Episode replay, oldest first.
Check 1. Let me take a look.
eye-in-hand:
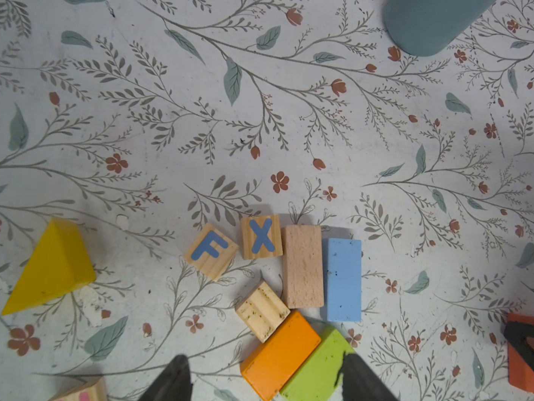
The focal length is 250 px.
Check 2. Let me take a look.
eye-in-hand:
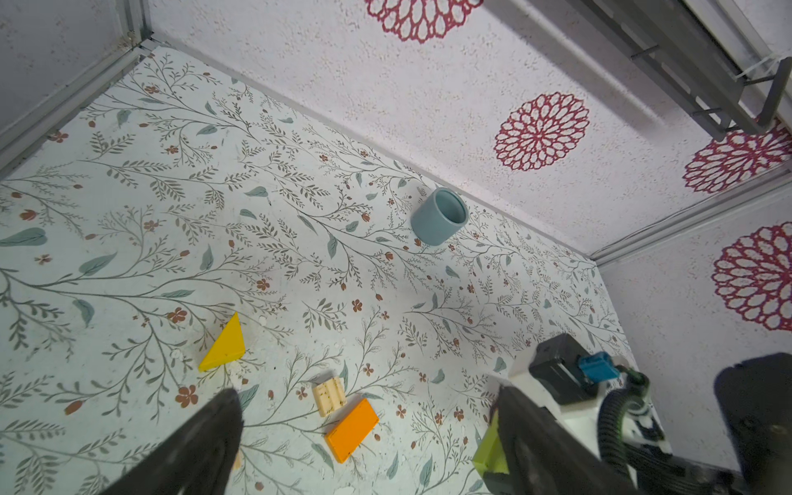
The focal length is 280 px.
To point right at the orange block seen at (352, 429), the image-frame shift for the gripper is down.
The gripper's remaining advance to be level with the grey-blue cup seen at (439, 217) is 0.366 m.
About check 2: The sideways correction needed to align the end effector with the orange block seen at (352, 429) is 0.020 m left.
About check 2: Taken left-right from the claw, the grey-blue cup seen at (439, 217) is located 0.114 m right.
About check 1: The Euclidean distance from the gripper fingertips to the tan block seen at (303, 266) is 0.109 m.
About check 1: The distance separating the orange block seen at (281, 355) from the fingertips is 0.100 m.
